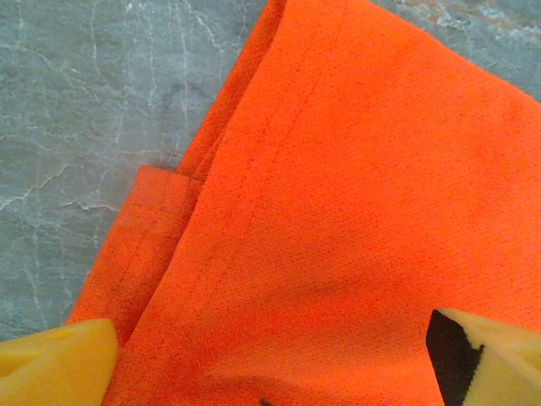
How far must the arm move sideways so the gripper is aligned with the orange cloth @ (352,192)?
26 mm to the right.

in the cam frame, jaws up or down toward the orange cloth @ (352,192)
Up.

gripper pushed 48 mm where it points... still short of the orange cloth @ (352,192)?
No.

